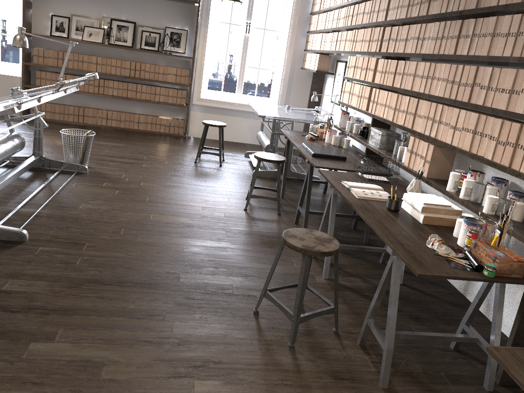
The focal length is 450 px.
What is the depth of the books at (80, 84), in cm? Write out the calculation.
Edge pixels: (76, 75), (82, 91)
True span ≈ 26.2 cm
Apparent span = √((82 - 76)² + (91 - 75)²) = 17 px
Distance = focal length × true span / apparent span = 450 × 26.2 / 17 = 693.5 cm
